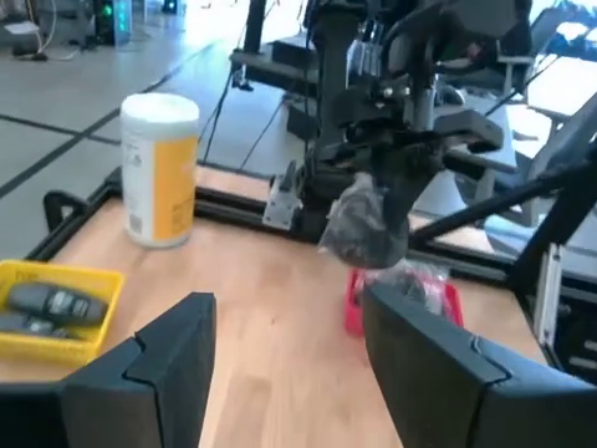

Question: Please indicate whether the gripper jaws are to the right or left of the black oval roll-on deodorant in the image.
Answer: Right

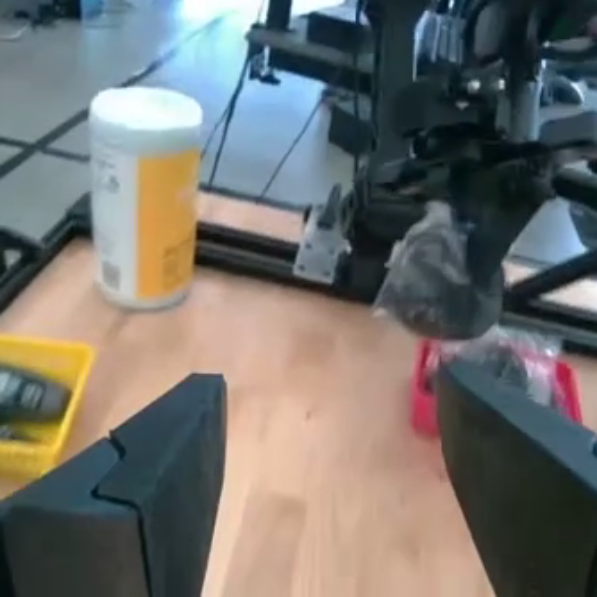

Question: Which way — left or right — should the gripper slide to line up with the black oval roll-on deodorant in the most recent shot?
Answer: Left

